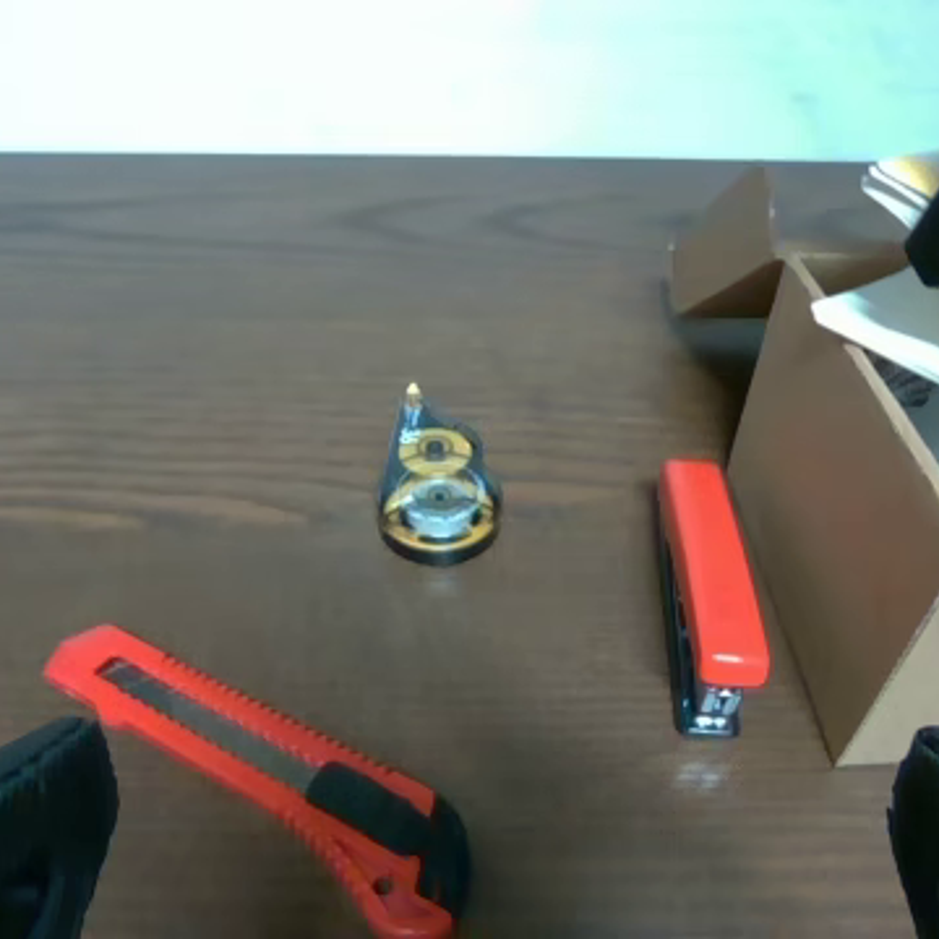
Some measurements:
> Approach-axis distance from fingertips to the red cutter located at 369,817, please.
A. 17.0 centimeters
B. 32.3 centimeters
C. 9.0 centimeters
C.
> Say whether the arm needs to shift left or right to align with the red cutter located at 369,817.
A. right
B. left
B.
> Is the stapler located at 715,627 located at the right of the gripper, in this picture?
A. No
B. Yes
B.
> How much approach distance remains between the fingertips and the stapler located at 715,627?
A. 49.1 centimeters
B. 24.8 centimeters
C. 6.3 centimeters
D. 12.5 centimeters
D.
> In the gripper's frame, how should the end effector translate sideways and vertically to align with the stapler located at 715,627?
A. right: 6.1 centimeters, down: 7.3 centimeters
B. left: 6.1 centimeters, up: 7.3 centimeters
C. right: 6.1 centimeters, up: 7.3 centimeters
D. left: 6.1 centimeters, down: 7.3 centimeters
A.
